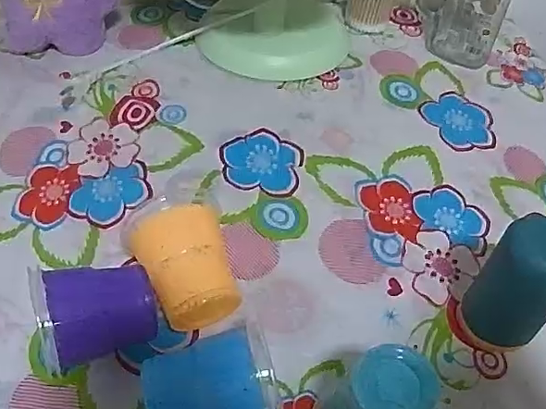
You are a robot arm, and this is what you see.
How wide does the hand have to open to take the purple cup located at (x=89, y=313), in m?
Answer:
My estimate is 0.079 metres.
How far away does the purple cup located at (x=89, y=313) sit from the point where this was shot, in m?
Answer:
The purple cup located at (x=89, y=313) sits about 0.346 metres away.
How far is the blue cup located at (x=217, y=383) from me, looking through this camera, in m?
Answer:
The depth is 0.323 metres.
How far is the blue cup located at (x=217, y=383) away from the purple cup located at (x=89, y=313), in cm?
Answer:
It's about 9.5 centimetres.
